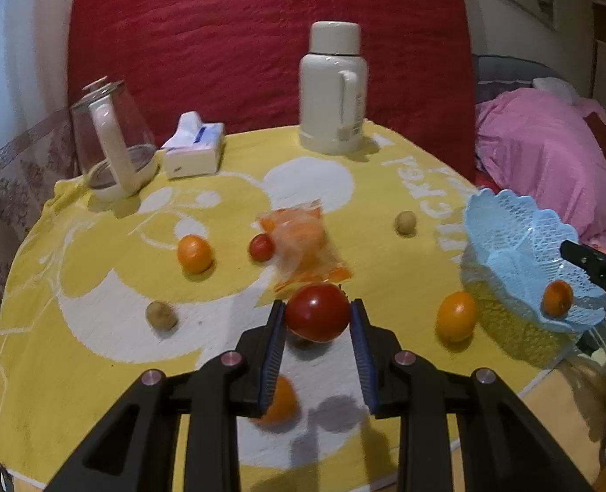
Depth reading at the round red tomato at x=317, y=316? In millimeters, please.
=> 107 millimeters
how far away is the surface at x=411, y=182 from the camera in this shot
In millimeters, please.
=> 389 millimeters
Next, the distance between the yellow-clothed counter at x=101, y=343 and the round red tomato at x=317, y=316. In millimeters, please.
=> 236 millimeters
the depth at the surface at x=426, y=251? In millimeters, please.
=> 284 millimeters
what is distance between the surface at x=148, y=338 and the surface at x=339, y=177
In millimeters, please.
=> 332 millimeters
